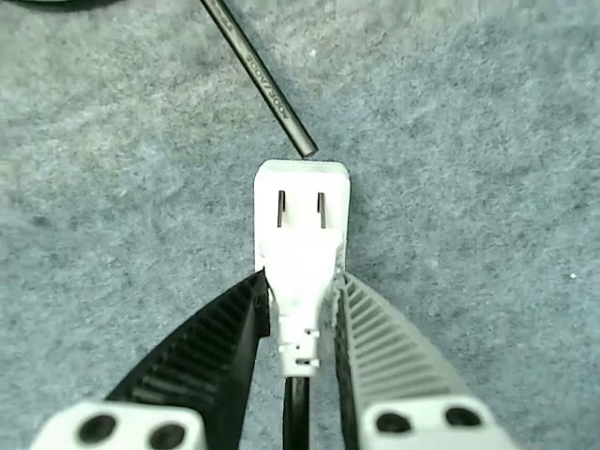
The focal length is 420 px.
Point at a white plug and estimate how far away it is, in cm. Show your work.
Location: (302, 226)
Opposite edges: (302, 161), (302, 377)
Apparent span = 377 - 161 = 216 px
Physical span ~ 6.4 cm
Distance = focal length * physical span / apparent span = 420 * 6.4 / 216 = 12.4 cm
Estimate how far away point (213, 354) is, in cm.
9.6
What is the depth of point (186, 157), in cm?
14.6
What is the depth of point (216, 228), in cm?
15.6
